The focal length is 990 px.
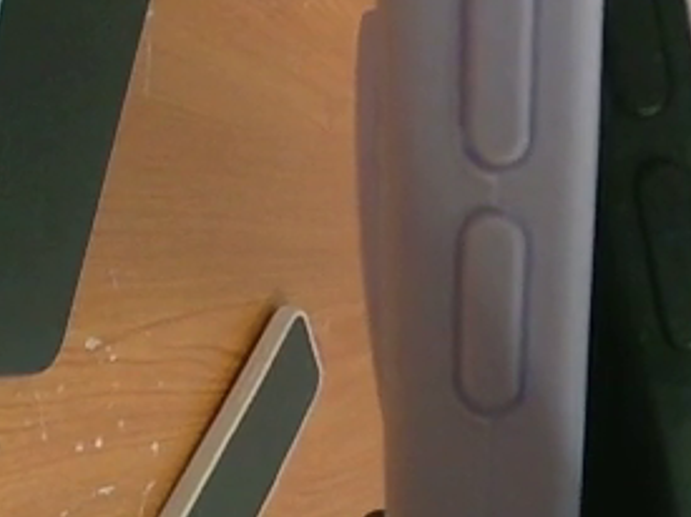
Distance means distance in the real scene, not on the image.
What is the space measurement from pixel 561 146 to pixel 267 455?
0.493m

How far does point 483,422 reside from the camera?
2.12 inches

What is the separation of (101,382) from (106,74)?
12.3 cm

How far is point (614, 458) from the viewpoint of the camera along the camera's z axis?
6.0 centimetres

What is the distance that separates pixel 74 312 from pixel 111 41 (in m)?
0.098

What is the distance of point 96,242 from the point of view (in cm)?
36.9

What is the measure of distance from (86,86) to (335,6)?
22.6cm

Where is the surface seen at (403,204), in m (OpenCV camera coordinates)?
(0.003, -0.003, 0.052)

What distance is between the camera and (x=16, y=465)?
1.157 ft

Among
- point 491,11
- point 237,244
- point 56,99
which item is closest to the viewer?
point 491,11

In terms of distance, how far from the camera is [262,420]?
512mm

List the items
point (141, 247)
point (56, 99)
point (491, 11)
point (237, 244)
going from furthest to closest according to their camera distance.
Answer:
1. point (237, 244)
2. point (141, 247)
3. point (56, 99)
4. point (491, 11)

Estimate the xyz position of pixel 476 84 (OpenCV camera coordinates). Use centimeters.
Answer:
(0.7, -0.9, 4.9)

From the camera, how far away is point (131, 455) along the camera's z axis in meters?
0.423

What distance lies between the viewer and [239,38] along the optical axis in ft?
1.431

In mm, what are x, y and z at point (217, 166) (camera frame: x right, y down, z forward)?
(-56, -41, 442)

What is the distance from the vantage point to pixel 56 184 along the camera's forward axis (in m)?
0.327

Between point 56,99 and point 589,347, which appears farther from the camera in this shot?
point 56,99

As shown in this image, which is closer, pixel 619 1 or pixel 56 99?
pixel 619 1

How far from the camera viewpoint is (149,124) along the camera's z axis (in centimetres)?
38.5

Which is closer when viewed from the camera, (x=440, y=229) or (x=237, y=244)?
(x=440, y=229)

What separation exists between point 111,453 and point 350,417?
296mm

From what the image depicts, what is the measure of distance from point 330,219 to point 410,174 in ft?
1.731
